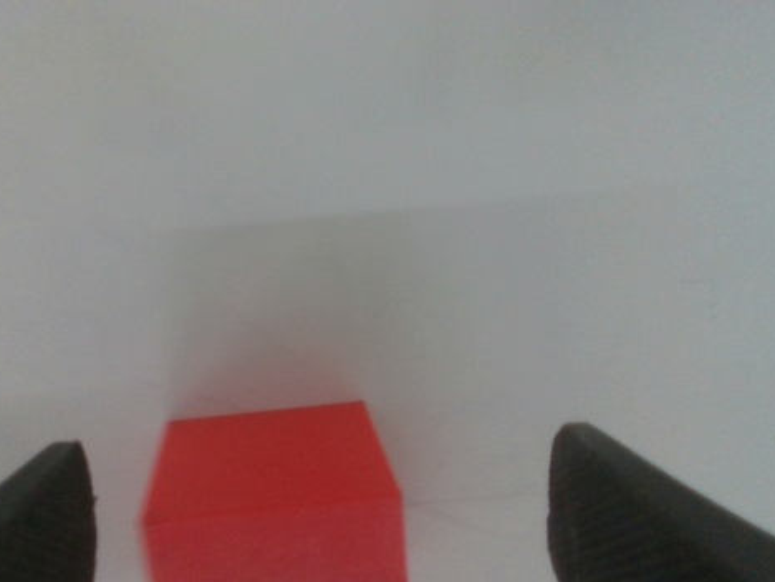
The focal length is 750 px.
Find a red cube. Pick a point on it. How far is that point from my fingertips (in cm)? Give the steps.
Where the fingertips would meet: pixel (338, 482), depth ≈ 11.9 cm
Red cube: pixel (270, 521), depth ≈ 14.3 cm
Forward = object depth - fingertip depth = 14.3 - 11.9 = 2.4 cm
Right of the fingertips ≈ -1.2 cm
Down from the fingertips ≈ 1.3 cm
Distance = √(forward² + right² + down²) = √(2.4² + (-1.2)² + 1.3²) = 3.0 cm
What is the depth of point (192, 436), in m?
0.178
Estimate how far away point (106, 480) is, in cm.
19.2
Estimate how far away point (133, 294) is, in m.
0.182
